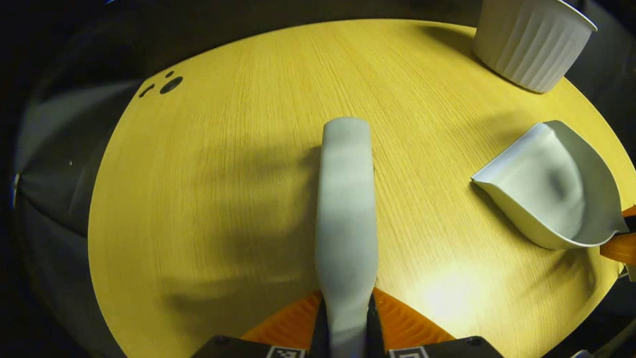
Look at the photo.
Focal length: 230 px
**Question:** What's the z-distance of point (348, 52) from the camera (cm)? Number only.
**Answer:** 26.8

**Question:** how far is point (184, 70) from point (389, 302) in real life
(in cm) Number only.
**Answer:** 45.7

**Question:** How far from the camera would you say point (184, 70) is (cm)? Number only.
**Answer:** 30.5

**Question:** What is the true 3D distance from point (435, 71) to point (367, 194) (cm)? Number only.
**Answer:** 24.8

